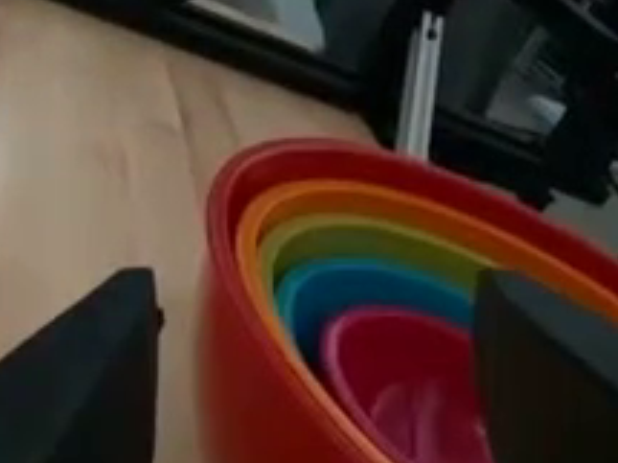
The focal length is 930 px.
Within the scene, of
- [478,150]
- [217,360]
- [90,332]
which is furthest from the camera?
[478,150]

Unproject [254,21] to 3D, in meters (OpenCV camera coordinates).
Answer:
(-0.052, -0.197, 0.861)

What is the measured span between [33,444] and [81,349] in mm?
17

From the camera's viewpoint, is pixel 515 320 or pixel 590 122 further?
pixel 590 122

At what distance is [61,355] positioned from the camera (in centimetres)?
7.9

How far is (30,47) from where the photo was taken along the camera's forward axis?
1.975 ft

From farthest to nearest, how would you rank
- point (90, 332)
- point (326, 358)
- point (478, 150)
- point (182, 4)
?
point (478, 150), point (182, 4), point (326, 358), point (90, 332)

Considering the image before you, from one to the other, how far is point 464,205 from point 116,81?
30.7 centimetres

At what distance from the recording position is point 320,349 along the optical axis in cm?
31.7

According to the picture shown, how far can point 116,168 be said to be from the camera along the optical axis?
0.516m

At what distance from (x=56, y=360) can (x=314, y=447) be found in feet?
0.503

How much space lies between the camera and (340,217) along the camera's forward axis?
36.1cm

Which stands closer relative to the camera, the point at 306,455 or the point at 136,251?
the point at 306,455

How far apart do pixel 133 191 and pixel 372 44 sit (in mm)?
376

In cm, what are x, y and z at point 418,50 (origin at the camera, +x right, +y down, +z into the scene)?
(9.0, -15.3, 78.0)

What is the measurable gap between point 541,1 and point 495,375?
781 millimetres

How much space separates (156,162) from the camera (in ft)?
1.787

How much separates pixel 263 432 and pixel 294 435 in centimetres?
1.2

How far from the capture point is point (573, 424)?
0.276 ft

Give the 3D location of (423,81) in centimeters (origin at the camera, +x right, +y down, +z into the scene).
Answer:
(9.4, -12.5, 77.3)

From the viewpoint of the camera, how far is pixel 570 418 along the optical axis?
85mm

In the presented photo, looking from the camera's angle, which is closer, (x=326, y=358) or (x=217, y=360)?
(x=217, y=360)

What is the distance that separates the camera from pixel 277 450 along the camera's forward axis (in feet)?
0.765
